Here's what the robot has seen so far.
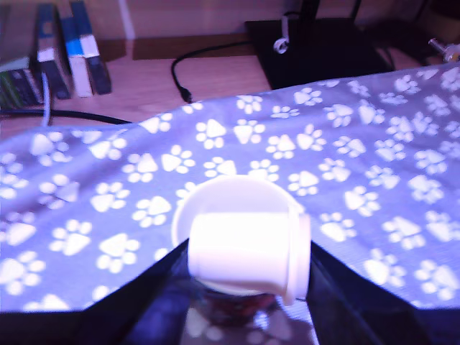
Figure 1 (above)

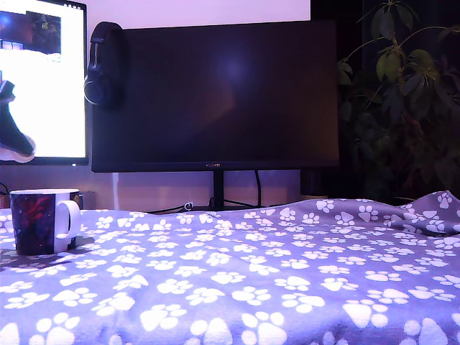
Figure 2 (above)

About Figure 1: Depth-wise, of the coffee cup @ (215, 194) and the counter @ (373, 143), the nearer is the coffee cup.
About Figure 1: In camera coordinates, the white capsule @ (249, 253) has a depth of 112 millimeters.
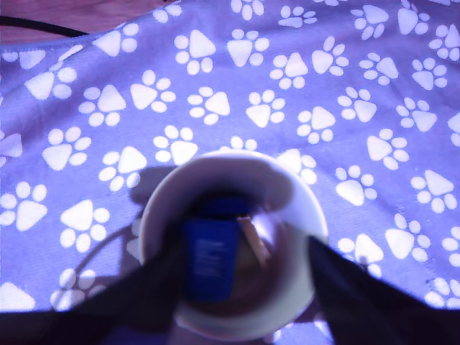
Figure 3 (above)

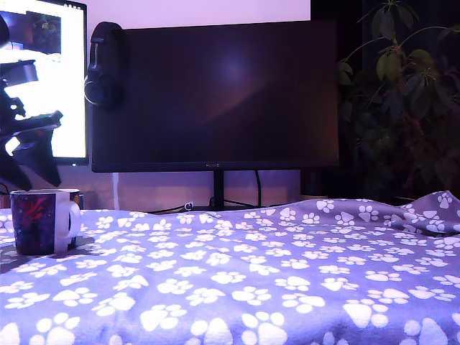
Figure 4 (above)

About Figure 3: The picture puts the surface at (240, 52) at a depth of 258 millimeters.
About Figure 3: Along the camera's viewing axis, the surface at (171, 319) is 108 millimeters out.
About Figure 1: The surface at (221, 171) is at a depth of 323 millimeters.
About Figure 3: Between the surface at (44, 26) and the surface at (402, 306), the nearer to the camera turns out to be the surface at (402, 306).
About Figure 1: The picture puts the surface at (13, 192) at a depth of 254 millimeters.
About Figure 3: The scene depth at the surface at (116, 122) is 239 millimeters.
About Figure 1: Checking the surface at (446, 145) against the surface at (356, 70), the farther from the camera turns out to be the surface at (356, 70).
